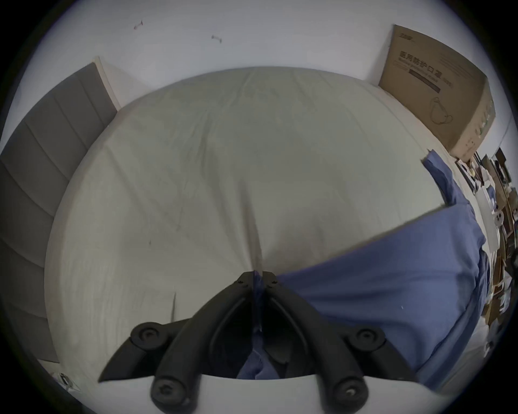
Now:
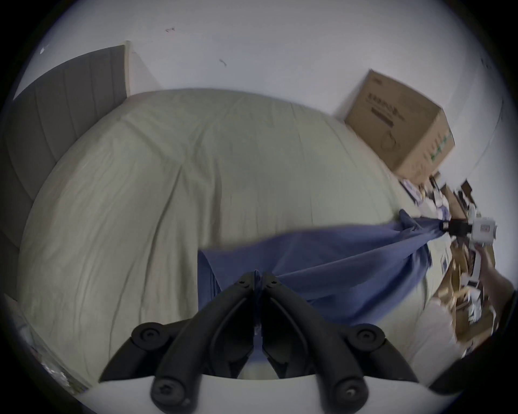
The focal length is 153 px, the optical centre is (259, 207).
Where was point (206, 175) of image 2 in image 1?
[224, 252]
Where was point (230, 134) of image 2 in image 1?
[252, 134]
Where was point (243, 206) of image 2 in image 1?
hidden
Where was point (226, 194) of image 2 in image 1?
hidden
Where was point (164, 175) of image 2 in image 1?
[151, 258]
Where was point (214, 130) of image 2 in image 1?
[223, 131]
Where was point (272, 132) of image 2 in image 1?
[318, 115]
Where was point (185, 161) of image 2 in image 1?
[179, 218]
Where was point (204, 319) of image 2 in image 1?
on the gripper
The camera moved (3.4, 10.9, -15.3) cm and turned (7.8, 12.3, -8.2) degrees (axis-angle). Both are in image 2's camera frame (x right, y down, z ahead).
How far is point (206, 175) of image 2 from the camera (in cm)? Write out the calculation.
Match in image 1: (224, 252)
Lens distortion: small
With the camera's turn undone = (224, 252) rotated by (-7.8, -12.3, 8.2) degrees = (175, 272)
Shift in y = 272 − 175 = 97 px
Pixels from centre = 272 − 207 = 65 px
Depth = (focal length × move down − pixels from centre × move ahead) / shift = (153 × 10.9 − 65 × (-15.3)) / 97 = (1667.7 − (-994.5)) / 97 = 2662.2 / 97 = 27.4 cm
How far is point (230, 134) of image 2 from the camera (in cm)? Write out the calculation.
Match in image 1: (252, 134)
Lens distortion: too large to triangulate
Depth ≈ 37.0 cm
